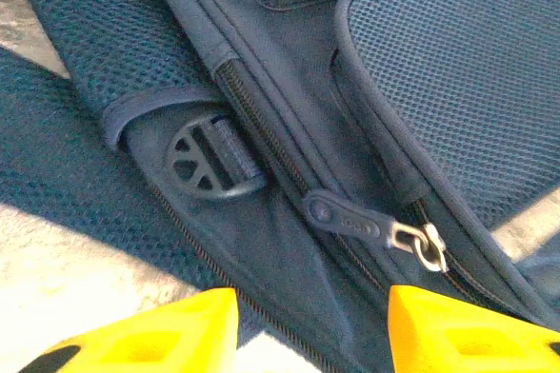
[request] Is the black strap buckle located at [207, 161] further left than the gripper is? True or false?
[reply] True.
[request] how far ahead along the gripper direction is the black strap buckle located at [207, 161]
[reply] Approximately 0.048 meters.
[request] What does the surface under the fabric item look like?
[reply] It is a pale surface with a mottled grey and whitish look.
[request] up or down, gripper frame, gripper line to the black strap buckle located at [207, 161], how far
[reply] Up: 0.018 meters.
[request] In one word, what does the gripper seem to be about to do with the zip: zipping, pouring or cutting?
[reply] Zipping
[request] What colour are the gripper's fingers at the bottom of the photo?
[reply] Yellow-orange
